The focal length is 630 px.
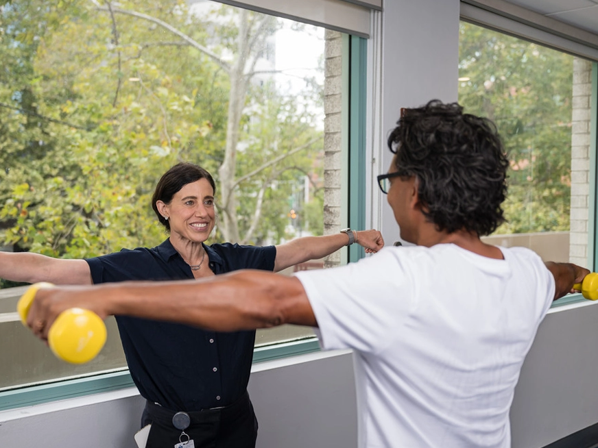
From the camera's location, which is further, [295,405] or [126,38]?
[126,38]

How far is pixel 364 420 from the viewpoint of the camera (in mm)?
1159

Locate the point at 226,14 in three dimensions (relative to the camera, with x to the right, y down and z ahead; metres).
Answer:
(-0.66, -1.91, 5.74)

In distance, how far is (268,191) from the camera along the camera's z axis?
22.5 feet

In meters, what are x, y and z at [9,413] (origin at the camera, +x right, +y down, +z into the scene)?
(-0.84, 0.55, 1.80)

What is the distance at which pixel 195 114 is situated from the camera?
5.67 metres

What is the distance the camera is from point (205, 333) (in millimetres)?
1764

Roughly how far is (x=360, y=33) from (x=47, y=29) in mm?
2497

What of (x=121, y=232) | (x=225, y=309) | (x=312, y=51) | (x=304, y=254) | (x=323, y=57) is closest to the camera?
(x=225, y=309)

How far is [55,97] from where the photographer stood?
14.9 feet

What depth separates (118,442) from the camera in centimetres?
199

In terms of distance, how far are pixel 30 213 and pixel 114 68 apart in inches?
61.9

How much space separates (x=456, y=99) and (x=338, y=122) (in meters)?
0.64

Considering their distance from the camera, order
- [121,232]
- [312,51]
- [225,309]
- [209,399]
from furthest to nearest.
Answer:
1. [121,232]
2. [312,51]
3. [209,399]
4. [225,309]

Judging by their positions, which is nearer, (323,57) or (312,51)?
(323,57)

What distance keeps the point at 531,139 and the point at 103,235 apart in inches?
131

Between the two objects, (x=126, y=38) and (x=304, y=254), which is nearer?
(x=304, y=254)

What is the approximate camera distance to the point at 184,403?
1743mm

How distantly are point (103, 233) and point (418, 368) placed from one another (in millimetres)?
4329

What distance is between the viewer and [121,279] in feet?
5.67

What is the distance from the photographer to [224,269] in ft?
6.29

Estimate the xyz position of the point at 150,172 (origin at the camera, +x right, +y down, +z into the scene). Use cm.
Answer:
(-127, -44, 537)

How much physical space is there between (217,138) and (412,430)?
5148 mm
